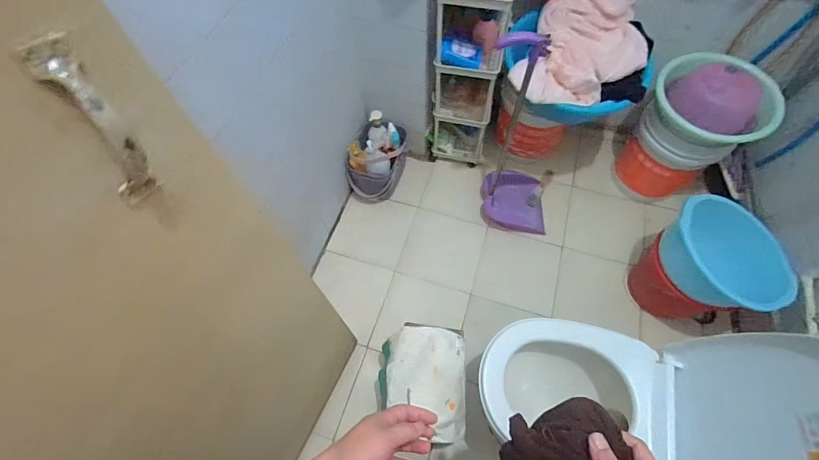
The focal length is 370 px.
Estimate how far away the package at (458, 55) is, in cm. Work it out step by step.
Endpoints: (440, 49), (482, 56)
Real size ~ 13.3 cm
Apparent size = sqrt((482 - 440)**2 + (56 - 49)**2) = 43 px
Distance = focal length * real size / apparent size = 370 * 13.3 / 43 = 114.4 cm
